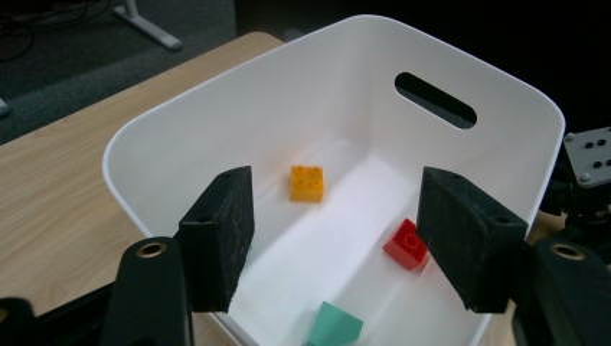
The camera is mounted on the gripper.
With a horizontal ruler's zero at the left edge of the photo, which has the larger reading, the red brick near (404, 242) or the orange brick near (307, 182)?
The red brick
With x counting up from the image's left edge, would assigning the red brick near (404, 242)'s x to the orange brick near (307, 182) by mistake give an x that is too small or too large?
Too large
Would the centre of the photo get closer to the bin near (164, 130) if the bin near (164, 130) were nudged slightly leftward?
No
